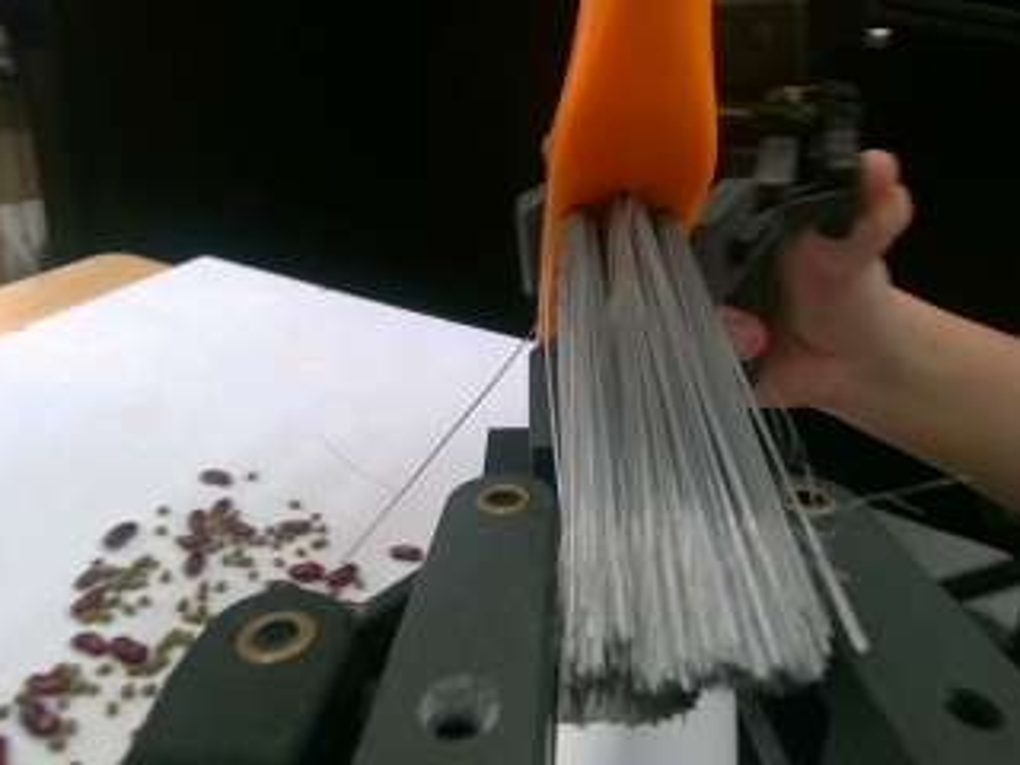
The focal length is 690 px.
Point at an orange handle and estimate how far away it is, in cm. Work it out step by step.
Pixel: (632, 132)
Opposite edges: (548, 161), (713, 173)
Size in the image = √((713 - 548)² + (173 - 161)²) = 165 px
True size ≈ 2.7 cm
Distance = focal length × true size / size in the image = 690 × 2.7 / 165 = 11.3 cm
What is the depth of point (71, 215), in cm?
136.8
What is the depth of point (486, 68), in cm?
106.9
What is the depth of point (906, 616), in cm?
6.0
